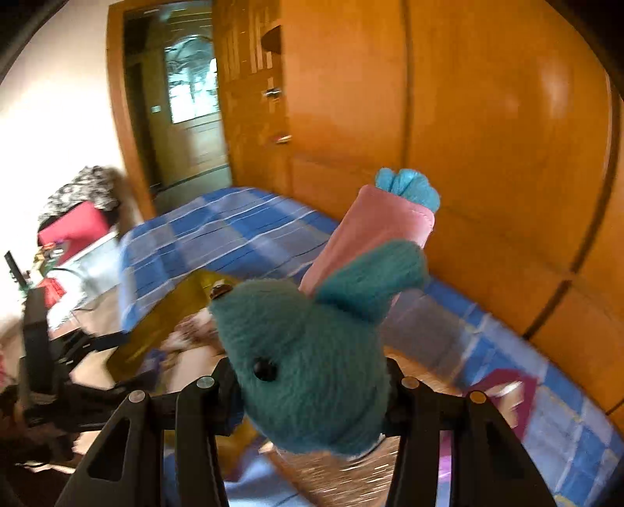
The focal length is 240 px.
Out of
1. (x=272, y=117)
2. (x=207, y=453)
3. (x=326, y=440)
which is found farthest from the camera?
(x=272, y=117)

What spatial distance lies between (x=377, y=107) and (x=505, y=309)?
0.48m

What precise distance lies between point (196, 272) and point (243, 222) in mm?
267

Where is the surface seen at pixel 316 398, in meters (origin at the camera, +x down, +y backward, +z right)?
(0.040, -0.069, 0.003)

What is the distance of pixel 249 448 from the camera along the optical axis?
20.1 centimetres

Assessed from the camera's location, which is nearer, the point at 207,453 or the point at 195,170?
the point at 207,453

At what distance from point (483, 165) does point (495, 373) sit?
31.6cm

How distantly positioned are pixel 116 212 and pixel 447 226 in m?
1.65

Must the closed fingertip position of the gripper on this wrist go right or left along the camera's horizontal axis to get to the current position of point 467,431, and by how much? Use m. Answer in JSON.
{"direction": "right", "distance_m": 0.051}

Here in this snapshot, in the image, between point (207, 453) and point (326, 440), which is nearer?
point (207, 453)

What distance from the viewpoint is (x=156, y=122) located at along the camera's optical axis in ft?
7.55

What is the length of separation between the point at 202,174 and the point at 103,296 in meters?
2.53

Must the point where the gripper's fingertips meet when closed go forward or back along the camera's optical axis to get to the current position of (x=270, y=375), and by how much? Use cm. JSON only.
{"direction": "back", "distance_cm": 5.6}

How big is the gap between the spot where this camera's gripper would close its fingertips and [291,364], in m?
0.06

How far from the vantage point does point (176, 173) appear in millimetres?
2903

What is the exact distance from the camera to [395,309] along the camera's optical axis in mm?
390

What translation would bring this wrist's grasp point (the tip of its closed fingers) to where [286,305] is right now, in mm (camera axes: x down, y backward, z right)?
(-24, 43, -8)

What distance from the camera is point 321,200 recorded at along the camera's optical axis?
26.13 inches

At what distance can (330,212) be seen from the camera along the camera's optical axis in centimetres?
65.8

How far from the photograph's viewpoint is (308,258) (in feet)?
1.68

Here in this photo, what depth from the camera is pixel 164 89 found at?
212.4 cm

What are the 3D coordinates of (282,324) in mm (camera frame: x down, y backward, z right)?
(18, -81, -8)

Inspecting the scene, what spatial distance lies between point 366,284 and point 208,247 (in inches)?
22.38

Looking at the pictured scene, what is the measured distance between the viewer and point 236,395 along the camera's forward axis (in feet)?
0.26

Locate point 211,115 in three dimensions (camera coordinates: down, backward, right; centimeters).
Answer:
(-234.0, -282.1, -142.1)

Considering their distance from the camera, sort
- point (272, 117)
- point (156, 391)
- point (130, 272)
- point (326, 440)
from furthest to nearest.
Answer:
point (272, 117) > point (130, 272) > point (156, 391) > point (326, 440)
